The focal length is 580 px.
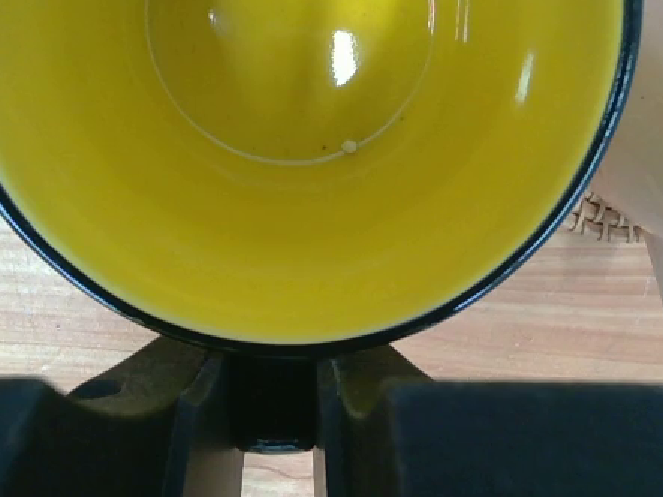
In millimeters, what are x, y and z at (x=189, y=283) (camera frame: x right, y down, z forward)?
(-22, 5, 89)

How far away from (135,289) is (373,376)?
1.39 inches

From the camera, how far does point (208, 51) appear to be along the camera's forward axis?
131 mm

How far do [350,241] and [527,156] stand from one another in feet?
0.107

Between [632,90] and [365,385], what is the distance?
8.6 centimetres

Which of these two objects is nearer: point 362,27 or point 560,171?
point 560,171

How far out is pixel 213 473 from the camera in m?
0.076

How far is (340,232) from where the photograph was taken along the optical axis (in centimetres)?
10.7

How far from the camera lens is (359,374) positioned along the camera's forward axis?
0.269ft

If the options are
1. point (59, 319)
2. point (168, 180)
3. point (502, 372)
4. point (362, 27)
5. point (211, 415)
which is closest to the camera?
point (211, 415)

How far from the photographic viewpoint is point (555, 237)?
0.633ft

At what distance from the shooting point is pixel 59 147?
3.53 inches

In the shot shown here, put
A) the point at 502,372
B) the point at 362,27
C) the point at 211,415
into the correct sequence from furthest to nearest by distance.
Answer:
the point at 502,372 → the point at 362,27 → the point at 211,415

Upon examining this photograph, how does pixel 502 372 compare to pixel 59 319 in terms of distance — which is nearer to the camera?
pixel 59 319

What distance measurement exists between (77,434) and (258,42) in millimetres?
111

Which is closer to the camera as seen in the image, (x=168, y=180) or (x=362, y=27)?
(x=168, y=180)

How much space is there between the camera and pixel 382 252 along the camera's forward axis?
0.097 meters

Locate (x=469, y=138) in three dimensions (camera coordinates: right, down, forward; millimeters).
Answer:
(25, -20, 106)

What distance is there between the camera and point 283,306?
89 mm

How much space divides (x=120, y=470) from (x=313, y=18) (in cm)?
11.1

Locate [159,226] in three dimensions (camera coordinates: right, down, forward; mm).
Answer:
(-29, -4, 98)

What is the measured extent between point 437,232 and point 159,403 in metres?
0.051

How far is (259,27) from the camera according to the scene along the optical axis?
132mm
